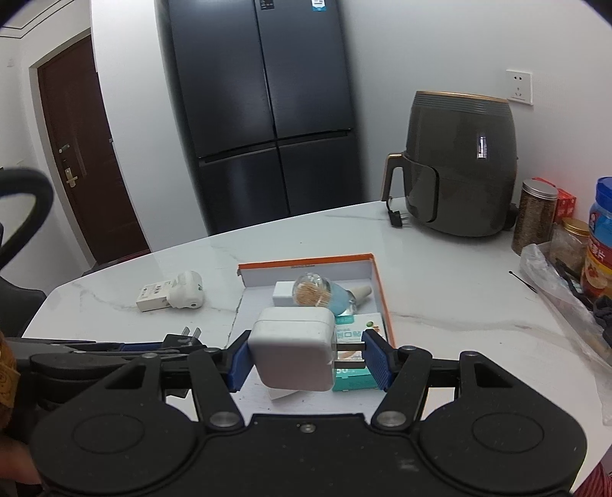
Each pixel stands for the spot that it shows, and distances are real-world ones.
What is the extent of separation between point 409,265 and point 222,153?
3.678 ft

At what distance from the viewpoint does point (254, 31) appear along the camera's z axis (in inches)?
37.62

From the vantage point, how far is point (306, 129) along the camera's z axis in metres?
1.28

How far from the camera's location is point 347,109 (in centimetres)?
125.8

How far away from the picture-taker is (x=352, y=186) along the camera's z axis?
148.6cm

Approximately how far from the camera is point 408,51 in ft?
2.44

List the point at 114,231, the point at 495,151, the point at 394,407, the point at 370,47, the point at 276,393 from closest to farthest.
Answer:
the point at 394,407
the point at 276,393
the point at 495,151
the point at 370,47
the point at 114,231

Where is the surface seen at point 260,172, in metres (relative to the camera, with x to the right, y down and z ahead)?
(-0.232, -0.469, 1.335)

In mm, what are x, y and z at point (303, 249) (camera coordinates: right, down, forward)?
(-8, -40, 579)

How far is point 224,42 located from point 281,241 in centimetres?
107.1

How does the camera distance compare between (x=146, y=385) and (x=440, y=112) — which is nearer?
(x=146, y=385)

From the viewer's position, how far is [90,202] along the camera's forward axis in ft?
6.14

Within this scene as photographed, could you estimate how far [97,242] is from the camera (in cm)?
207.0

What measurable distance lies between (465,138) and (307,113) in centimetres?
101.3

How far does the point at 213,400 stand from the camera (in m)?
0.06

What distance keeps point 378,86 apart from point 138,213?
1287mm

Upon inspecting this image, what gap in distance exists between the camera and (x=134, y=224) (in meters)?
2.08

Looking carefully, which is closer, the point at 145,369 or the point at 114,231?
the point at 145,369

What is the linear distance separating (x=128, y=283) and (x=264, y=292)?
35.1 cm

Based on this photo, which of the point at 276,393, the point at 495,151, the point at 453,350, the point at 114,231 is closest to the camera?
the point at 276,393

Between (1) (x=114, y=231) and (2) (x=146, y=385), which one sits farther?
(1) (x=114, y=231)

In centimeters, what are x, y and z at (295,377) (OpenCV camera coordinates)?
(-0.5, 4.8, 12.1)

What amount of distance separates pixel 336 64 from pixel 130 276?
1.27m
